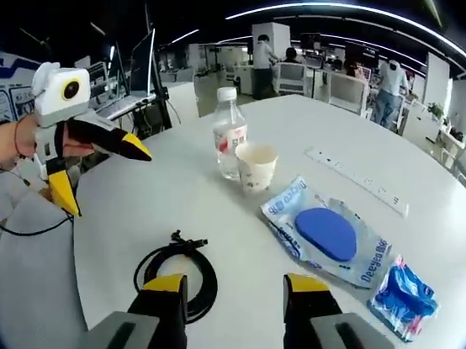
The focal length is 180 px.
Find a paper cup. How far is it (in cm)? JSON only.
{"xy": [258, 170], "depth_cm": 25.3}
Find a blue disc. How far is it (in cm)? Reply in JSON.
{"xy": [320, 226], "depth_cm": 23.6}
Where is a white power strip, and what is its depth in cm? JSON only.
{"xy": [316, 155], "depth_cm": 39.5}
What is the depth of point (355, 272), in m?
0.171
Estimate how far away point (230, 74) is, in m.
3.937
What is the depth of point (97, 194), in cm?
36.3
